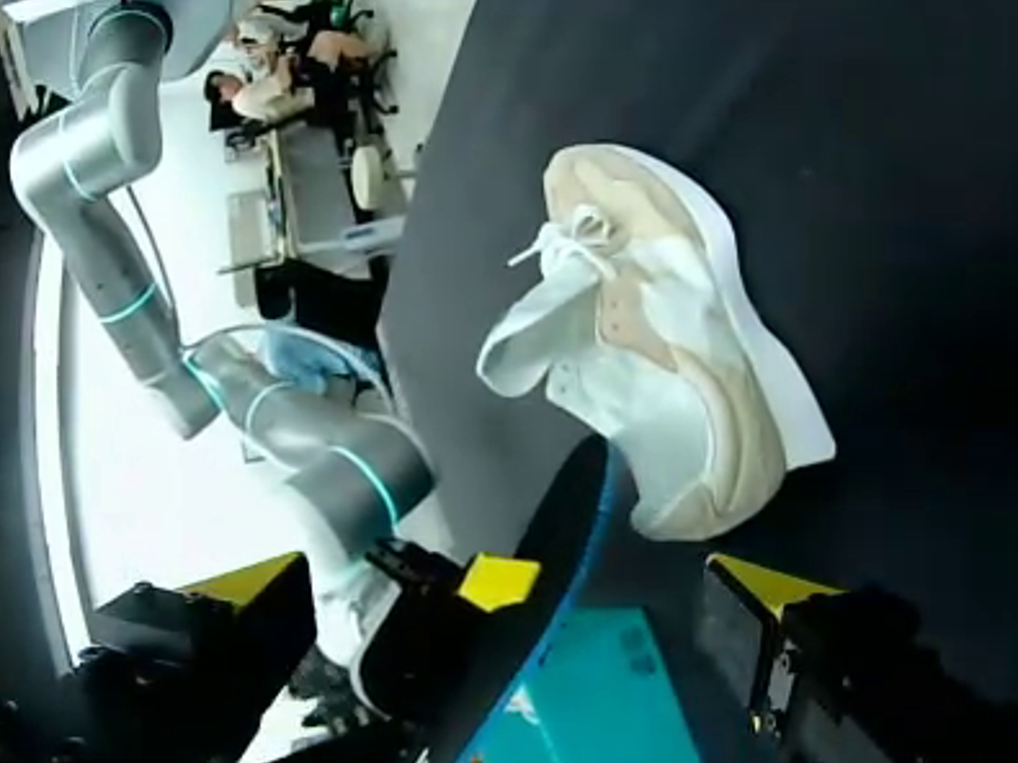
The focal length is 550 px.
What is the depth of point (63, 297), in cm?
289.5
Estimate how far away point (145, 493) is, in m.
2.710
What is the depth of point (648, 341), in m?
0.272
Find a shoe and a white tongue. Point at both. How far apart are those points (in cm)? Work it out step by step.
Shoe: at (643, 331), depth ≈ 27.5 cm
White tongue: at (545, 326), depth ≈ 28.0 cm
Offset across the image ≈ 5.1 cm
Depth offset = 28.0 - 27.5 = 0.5 cm
Total distance = √(offset across the image² + depth offset²) = √(5.1² + 0.5²) = 5.1 cm
